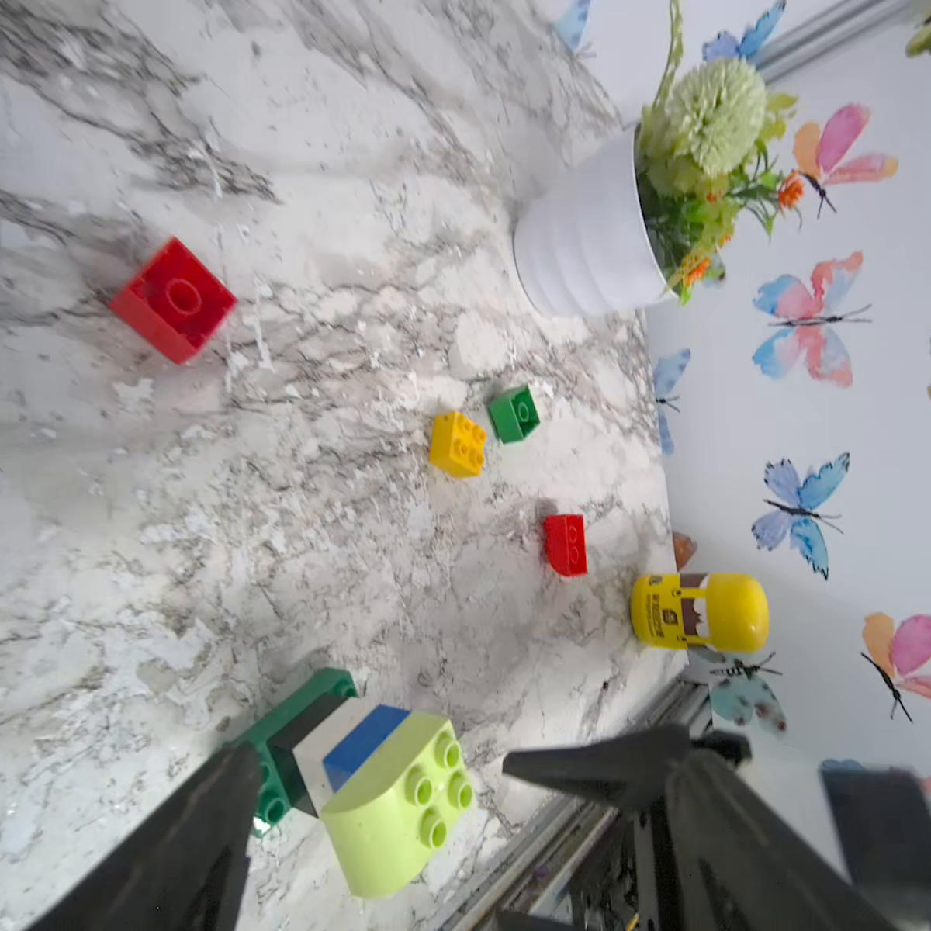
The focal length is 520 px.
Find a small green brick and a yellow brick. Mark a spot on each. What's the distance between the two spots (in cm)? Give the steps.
Small green brick: pixel (512, 409), depth ≈ 38.3 cm
Yellow brick: pixel (455, 454), depth ≈ 33.3 cm
Offset in the image plane ≈ 5.2 cm
Depth offset = 38.3 - 33.3 = 5.0 cm
Total distance = √(offset in the image plane² + depth offset²) = √(5.2² + 5.0²) = 7.2 cm
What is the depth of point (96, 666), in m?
0.190
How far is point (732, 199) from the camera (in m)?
0.378
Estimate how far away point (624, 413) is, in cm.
61.2
